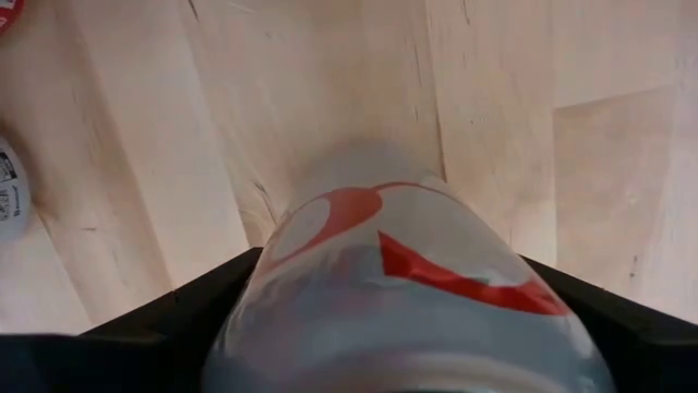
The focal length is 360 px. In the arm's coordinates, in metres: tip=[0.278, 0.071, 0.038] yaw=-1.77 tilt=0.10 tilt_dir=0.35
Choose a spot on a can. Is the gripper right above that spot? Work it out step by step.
Can: pixel (394, 304)
Going straight down, the gripper lands at: (377, 209)
Offset right in the picture ≈ 0.000 m
Offset up in the picture ≈ 0.017 m (as if seen from straight overhead; perspective puts the point's pixel below the landing spot)
Picture right, in the arm's axes = (cos(yaw), sin(yaw)) = (cos(-1.77), sin(-1.77)) = (-0.198, -0.980)
Picture up, in the arm's axes = (-sin(yaw), cos(yaw)) = (0.980, -0.198)
Move = offset right * picture right + offset up * picture up = 0.000 * (-0.198, -0.980) + 0.017 * (0.980, -0.198) = (0.017, -0.003) m
Target = tip + move = (0.278, 0.071) + (0.017, -0.003) = (0.295, 0.068) m
Distance to move = sqrt(0.017^2 + (-0.003)^2) = 0.017 m
Lined up (within 0.02 m)? 0.017 < 0.02, so yes
